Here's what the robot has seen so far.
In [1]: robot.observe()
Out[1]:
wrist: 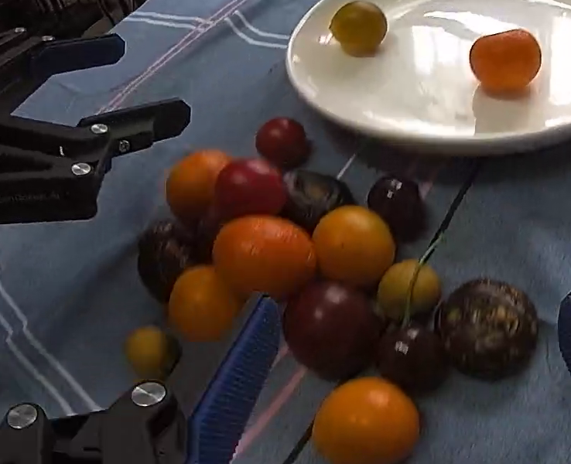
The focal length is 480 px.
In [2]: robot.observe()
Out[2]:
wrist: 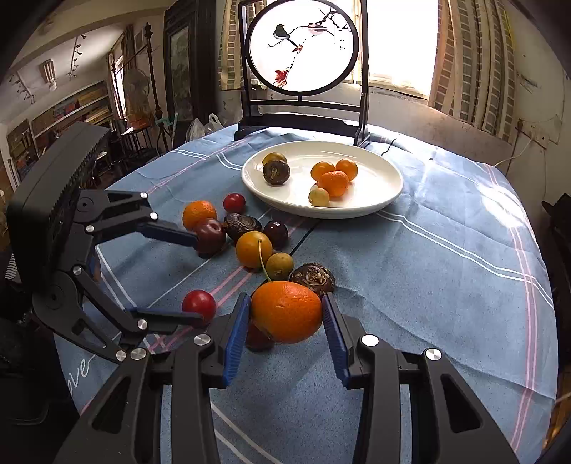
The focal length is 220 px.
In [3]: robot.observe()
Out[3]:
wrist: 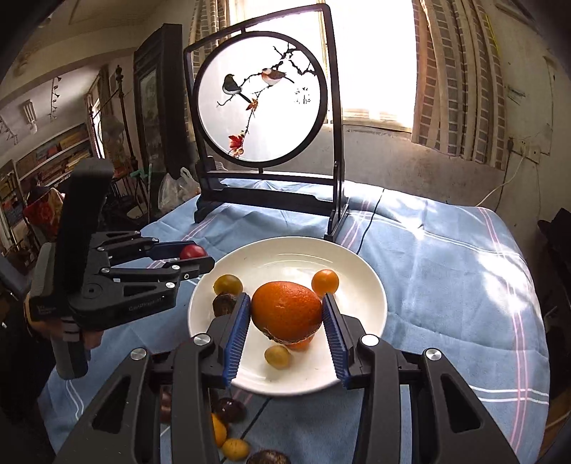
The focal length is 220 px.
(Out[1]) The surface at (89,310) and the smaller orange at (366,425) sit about eighteen centimetres from each other.
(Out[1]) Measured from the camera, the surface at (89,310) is twenty-seven centimetres away.
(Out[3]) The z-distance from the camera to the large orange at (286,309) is eleven centimetres.
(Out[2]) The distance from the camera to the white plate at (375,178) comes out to thirty-four centimetres.
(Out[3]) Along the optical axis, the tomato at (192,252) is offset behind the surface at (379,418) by sixteen centimetres.
